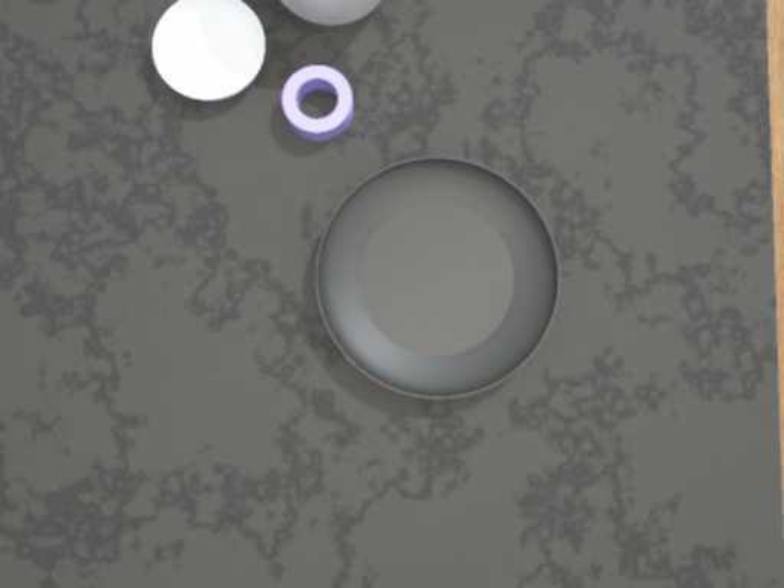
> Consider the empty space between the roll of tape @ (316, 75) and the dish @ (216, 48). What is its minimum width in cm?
2.5
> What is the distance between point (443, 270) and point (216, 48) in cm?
24.7
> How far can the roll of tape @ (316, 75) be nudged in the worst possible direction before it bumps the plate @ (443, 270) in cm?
4.6
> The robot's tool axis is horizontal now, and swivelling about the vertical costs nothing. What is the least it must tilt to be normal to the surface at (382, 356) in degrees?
68
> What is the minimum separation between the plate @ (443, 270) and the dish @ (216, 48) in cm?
11.5
